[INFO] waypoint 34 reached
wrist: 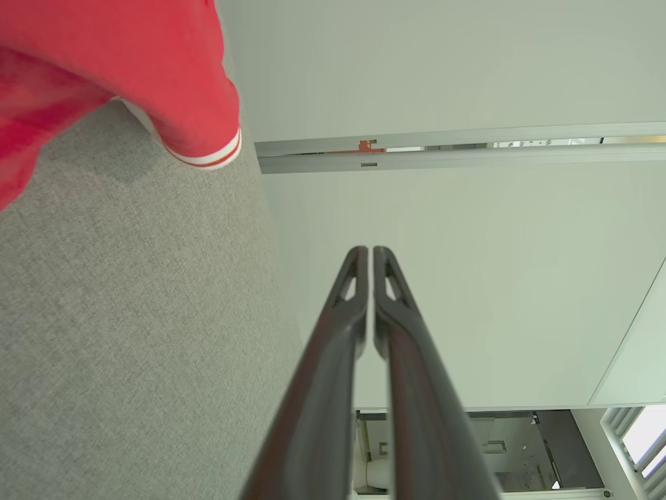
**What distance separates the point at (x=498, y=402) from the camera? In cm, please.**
approximately 117.9 centimetres

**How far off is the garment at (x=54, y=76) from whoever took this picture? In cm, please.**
approximately 9.8 centimetres

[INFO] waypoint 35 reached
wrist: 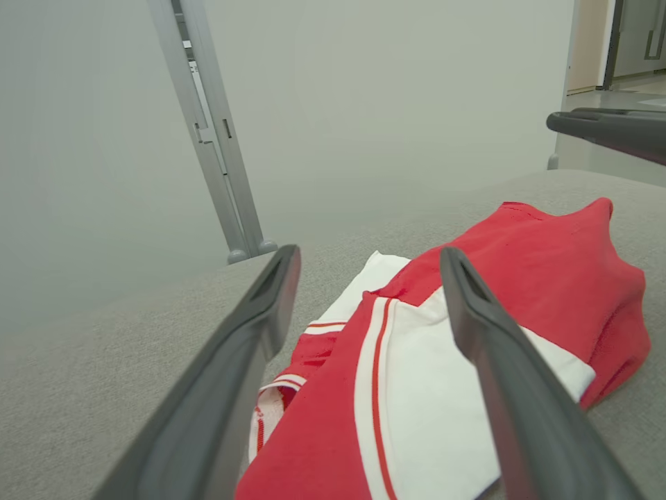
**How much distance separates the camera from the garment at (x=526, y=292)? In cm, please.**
approximately 23.3 centimetres

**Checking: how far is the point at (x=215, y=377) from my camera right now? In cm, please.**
approximately 6.5 centimetres

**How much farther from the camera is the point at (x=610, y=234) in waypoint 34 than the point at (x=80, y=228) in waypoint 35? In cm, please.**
13.3 centimetres

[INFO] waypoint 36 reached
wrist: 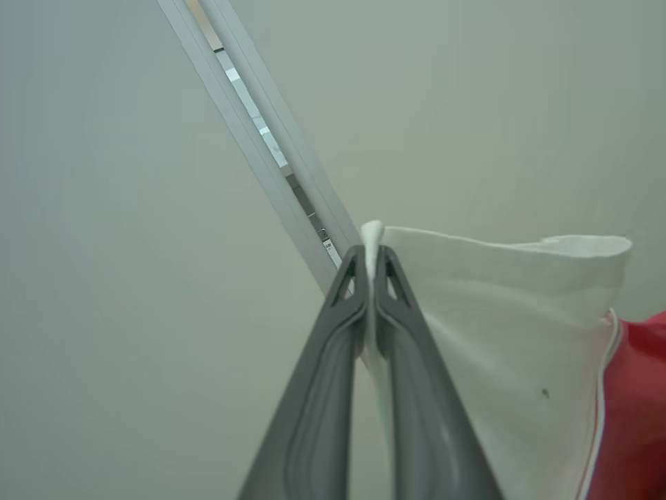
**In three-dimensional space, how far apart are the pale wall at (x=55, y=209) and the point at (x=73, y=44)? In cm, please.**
approximately 20.4 centimetres

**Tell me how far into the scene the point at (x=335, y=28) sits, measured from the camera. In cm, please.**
approximately 47.2 centimetres

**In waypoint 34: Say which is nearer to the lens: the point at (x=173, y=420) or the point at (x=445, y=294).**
the point at (x=173, y=420)

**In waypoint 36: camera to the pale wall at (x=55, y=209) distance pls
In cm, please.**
approximately 39.2 centimetres

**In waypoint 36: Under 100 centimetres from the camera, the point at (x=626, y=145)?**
yes

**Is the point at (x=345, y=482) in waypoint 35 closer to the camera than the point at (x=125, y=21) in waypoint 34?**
no

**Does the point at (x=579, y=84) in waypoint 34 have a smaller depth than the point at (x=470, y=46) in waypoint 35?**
yes

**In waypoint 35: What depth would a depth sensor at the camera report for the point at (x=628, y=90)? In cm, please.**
approximately 288.3 centimetres

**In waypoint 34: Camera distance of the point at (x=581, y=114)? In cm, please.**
approximately 60.7 centimetres

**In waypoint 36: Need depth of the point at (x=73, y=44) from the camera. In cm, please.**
approximately 40.8 centimetres

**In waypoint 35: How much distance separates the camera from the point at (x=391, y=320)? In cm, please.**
approximately 24.1 centimetres

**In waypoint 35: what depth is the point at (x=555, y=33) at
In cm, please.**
approximately 82.8 centimetres

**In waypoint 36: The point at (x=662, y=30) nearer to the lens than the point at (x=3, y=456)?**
no

